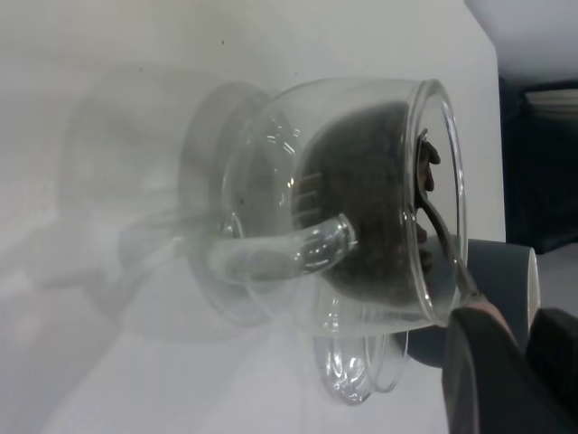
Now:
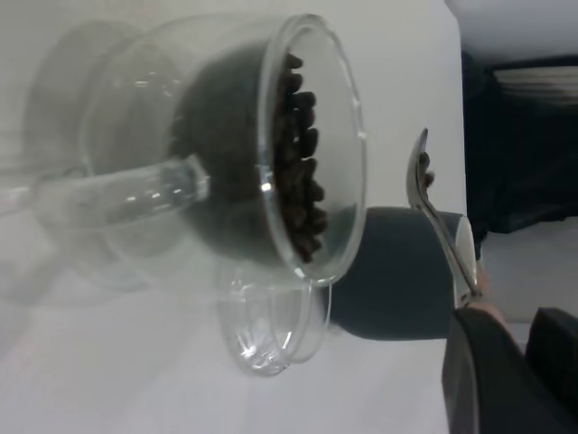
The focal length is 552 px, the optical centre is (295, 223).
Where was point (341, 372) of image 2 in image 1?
[411, 399]
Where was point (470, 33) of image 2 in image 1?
[505, 56]
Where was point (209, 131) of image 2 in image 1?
[352, 187]
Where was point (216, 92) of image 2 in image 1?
[354, 151]
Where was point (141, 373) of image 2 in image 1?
[260, 403]
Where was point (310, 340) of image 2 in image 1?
[385, 368]
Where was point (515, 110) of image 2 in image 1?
[548, 132]
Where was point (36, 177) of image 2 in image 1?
[187, 228]
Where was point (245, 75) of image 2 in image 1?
[383, 136]
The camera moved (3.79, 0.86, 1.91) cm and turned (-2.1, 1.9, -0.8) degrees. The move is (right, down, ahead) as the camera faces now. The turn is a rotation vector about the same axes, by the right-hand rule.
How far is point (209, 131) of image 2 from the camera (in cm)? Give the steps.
In image 1: (352, 187)
Lens distortion: small
With the camera's turn undone = (352, 187) rotated by (2.1, -1.9, 0.8) degrees = (334, 167)
Shift in x = 334 - 209 = 125 px
Pixels from centre = 334 - 295 = 39 px
Depth = (focal length × move right - pixels from centre × move ahead) / shift = (552 × 3.79 - 39 × 1.91) / 125 = (2092.08 - 74.49) / 125 = 2017.59 / 125 = 16.1 cm
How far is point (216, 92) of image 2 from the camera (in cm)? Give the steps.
In image 1: (354, 151)
Lens distortion: small
With the camera's turn undone = (354, 151) rotated by (2.1, -1.9, 0.8) degrees = (337, 131)
Shift in x = 337 - 216 = 121 px
Pixels from centre = 337 - 295 = 42 px
Depth = (focal length × move right - pixels from centre × move ahead) / shift = (552 × 3.79 - 42 × 1.91) / 121 = (2092.08 - 80.22) / 121 = 2011.86 / 121 = 16.6 cm
